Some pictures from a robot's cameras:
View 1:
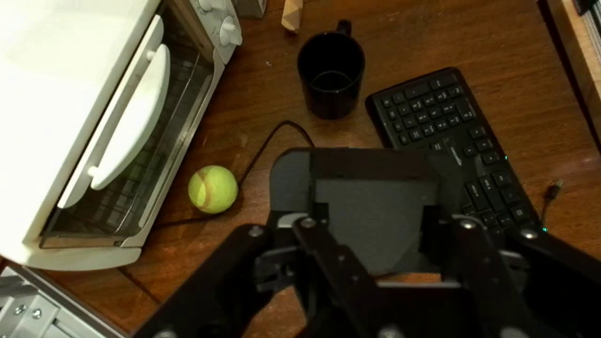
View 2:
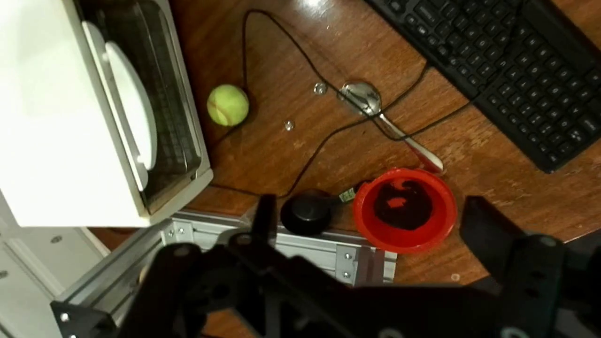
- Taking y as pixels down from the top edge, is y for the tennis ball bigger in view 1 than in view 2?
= yes
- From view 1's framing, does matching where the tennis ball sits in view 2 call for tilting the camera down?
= yes
